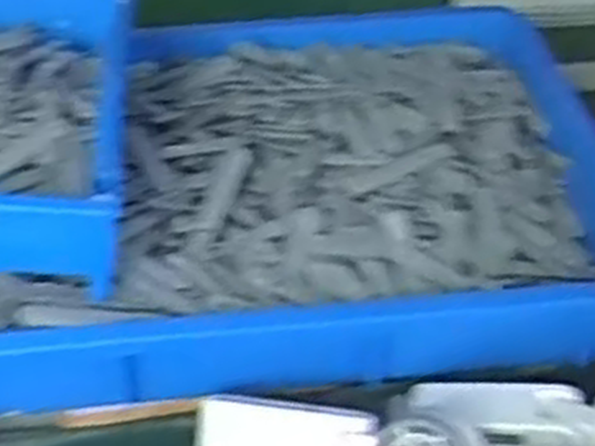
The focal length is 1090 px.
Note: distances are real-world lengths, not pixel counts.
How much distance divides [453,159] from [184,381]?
0.30m

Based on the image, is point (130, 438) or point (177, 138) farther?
point (177, 138)

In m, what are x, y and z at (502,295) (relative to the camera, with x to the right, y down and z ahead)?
(0.130, 0.046, 0.698)

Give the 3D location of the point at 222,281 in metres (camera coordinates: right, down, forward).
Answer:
(-0.050, 0.038, 0.718)

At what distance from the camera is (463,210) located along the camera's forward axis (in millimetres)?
801

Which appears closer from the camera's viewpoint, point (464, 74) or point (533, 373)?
point (533, 373)

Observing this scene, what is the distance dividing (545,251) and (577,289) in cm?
10.9

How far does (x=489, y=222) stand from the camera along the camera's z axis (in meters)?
0.79

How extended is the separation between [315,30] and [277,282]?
12.61 inches

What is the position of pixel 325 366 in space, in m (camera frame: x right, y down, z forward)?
(0.017, 0.088, 0.674)

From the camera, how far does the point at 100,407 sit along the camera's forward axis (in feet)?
2.24

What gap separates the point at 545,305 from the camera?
0.70 m

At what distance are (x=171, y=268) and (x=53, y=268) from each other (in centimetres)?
7.9

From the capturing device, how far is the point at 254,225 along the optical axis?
0.79 meters

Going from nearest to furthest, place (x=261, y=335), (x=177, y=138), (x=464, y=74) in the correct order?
(x=261, y=335)
(x=177, y=138)
(x=464, y=74)

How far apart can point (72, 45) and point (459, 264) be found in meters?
0.35

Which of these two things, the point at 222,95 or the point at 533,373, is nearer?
the point at 533,373

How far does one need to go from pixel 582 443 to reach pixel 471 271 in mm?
138

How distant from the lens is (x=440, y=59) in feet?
2.94

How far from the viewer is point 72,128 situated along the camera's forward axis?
73.5 centimetres

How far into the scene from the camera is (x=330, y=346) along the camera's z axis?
0.66 metres

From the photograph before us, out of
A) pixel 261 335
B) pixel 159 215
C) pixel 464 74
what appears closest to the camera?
pixel 261 335

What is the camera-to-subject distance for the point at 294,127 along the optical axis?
838mm
